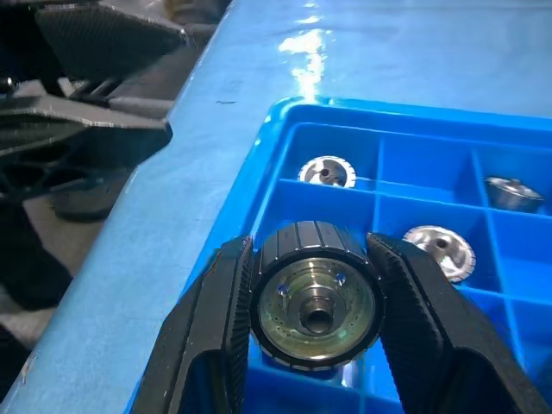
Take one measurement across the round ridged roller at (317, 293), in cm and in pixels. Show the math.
Actual size ≈ 3.8 cm
Edges: (317, 222), (317, 369)
Apparent size = 369 − 222 = 147 px
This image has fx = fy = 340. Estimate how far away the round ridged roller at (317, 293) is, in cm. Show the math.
Depth = focal length × actual size ÷ apparent size = 340 × 3.8 ÷ 147 = 8.8 cm
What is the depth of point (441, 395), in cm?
6.3
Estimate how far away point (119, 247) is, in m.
0.22
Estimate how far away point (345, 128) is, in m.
0.21
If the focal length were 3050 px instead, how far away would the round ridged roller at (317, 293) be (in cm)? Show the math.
Depth = focal length × actual size ÷ apparent size = 3050 × 3.8 ÷ 147 = 78.8 cm
